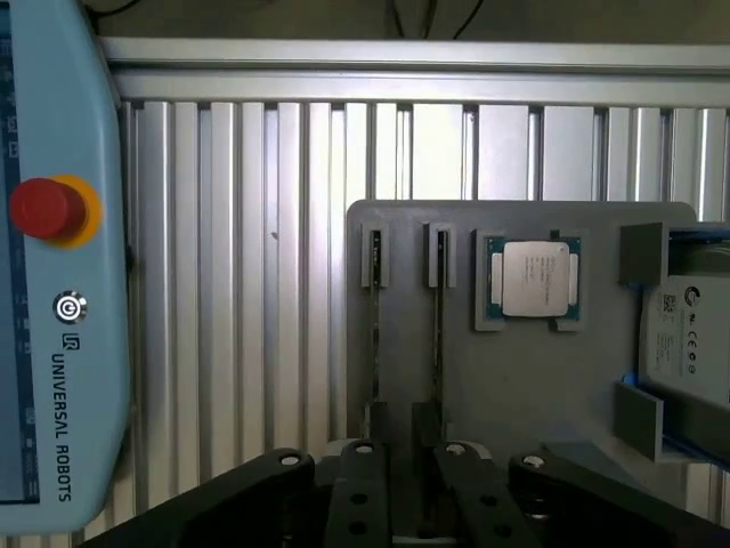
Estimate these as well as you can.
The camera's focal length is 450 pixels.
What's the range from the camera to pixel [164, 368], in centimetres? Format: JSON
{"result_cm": 27}

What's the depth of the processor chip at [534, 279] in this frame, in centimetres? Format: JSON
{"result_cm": 25}

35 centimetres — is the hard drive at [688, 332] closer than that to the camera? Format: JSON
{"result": true}

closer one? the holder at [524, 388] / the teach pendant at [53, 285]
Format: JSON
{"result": "teach pendant"}

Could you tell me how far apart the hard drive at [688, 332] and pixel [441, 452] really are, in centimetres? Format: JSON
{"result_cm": 18}

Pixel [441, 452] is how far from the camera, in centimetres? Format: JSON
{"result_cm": 11}

